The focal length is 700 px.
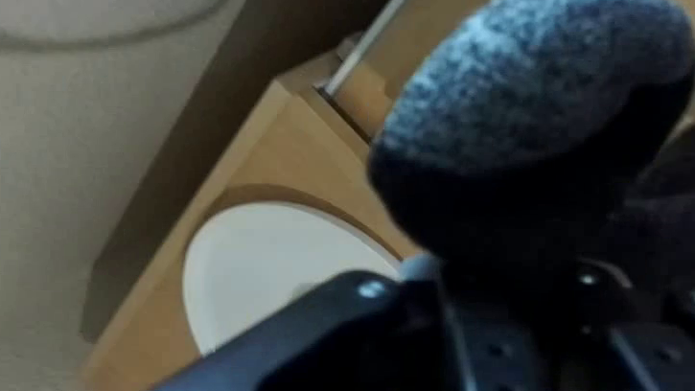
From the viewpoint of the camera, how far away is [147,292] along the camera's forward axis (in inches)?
28.16

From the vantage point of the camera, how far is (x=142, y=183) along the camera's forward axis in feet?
2.703

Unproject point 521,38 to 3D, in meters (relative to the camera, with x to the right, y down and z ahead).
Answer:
(0.027, -0.025, 0.109)

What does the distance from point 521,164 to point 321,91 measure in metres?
0.413

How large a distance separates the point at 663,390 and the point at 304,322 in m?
0.052

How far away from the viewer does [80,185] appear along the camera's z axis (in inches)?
28.89

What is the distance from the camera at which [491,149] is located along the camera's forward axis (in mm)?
115

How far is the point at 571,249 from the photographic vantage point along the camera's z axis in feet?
0.427

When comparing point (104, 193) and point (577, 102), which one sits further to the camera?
point (104, 193)

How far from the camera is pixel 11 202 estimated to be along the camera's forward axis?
2.219ft

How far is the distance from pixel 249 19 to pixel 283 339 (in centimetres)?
62.8

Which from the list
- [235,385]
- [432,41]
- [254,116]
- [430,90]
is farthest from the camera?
[254,116]

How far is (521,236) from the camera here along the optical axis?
127mm

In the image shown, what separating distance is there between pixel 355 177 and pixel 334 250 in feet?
0.230

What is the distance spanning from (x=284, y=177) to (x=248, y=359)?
44.1 centimetres

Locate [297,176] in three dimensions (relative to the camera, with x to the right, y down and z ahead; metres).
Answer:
(-0.037, -0.014, 0.531)

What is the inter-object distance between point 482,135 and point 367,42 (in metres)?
0.377

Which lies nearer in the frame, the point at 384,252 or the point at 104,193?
the point at 384,252

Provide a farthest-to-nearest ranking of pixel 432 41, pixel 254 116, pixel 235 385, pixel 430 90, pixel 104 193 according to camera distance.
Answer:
pixel 104 193, pixel 254 116, pixel 432 41, pixel 430 90, pixel 235 385

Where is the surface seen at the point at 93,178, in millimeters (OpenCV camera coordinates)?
(-264, -18, 742)

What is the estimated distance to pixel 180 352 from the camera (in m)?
0.724

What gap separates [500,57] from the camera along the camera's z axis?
11.0 centimetres

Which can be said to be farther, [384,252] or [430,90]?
[384,252]
